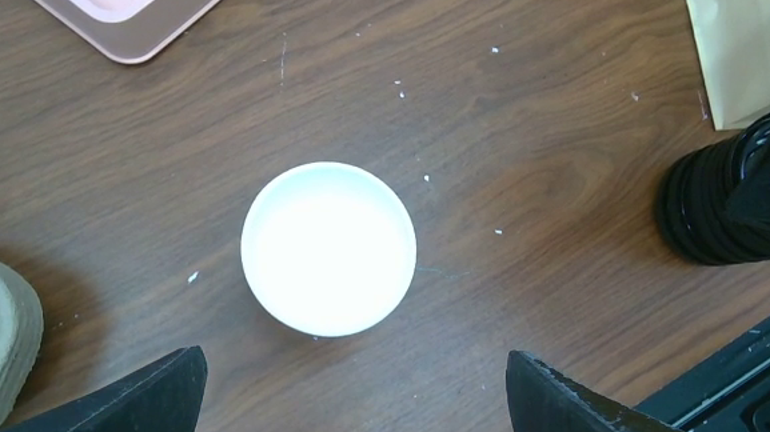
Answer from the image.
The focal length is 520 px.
<question>Is the takeout coffee cup at [328, 248] to the gripper's left or to its right?</question>
<answer>left</answer>
<question>By how much should the gripper move forward to bring its tips level with the takeout coffee cup at [328, 248], in millimeters? Number only.</question>
<answer>105</answer>
